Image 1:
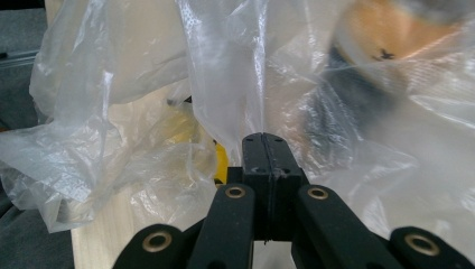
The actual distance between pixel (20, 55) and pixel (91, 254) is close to 1086 millimetres.
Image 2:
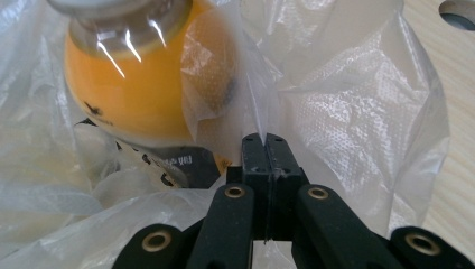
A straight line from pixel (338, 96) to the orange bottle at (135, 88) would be 170 millimetres long.
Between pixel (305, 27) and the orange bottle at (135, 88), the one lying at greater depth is pixel (305, 27).
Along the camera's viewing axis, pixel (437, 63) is 225 millimetres out.
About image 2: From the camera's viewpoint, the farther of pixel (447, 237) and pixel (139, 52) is pixel (447, 237).
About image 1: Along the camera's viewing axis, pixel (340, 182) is 193 millimetres out.
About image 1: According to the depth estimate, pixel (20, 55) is 903 millimetres from the camera.
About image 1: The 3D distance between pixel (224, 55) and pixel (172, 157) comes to 96 millimetres.
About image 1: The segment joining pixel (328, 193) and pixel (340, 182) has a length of 137 millimetres.
